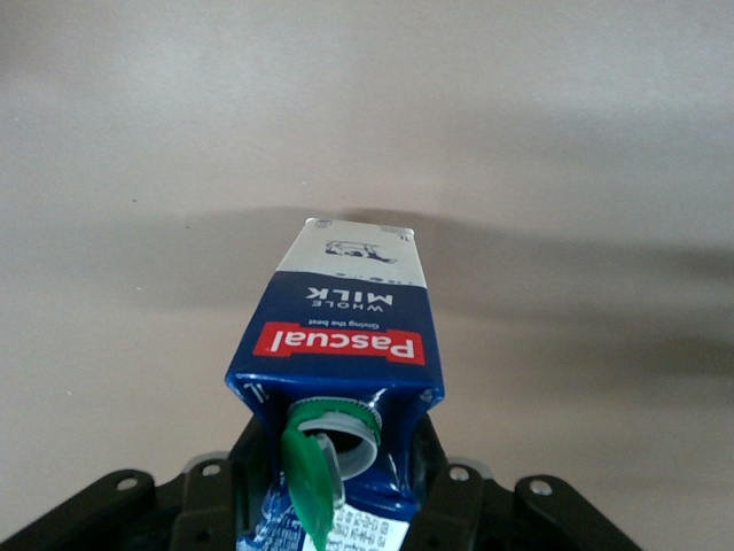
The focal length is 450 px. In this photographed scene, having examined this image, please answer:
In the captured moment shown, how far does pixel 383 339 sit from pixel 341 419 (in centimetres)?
3.5

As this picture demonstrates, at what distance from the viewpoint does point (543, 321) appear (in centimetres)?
40.1

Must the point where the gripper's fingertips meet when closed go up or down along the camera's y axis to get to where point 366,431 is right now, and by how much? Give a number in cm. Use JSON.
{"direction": "up", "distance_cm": 1.9}

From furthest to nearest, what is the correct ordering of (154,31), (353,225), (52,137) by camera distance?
(52,137) → (154,31) → (353,225)

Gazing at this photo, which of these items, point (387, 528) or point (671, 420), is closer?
point (387, 528)

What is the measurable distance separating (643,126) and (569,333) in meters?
0.181

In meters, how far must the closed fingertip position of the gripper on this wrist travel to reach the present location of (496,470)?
0.363

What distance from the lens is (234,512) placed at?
0.096m

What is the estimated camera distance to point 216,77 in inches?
13.10

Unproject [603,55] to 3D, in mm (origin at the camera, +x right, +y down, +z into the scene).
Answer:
(169, -163, 319)

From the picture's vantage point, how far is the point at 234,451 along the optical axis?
0.128 meters

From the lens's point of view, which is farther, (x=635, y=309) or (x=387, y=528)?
(x=635, y=309)

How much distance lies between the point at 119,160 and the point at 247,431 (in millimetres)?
310

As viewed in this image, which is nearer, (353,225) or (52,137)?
(353,225)

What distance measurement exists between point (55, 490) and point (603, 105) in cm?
67.2

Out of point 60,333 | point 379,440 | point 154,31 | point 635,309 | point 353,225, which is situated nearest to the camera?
point 379,440

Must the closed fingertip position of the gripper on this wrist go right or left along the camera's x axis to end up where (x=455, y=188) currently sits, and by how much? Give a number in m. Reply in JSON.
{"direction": "right", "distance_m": 0.079}

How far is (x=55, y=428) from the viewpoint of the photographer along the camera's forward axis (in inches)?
18.44

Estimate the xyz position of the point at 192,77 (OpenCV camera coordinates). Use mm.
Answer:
(-135, -153, 333)

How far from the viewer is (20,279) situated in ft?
1.321

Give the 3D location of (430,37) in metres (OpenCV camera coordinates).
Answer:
(0.043, -0.175, 0.318)

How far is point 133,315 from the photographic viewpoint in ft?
1.355

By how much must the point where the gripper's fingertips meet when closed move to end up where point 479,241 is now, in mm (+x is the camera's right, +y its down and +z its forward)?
(102, -95, 210)

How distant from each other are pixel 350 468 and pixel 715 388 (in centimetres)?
44.2

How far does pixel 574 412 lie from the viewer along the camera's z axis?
1.433ft

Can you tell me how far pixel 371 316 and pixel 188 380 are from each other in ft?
1.103

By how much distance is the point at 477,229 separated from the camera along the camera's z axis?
14.59 inches
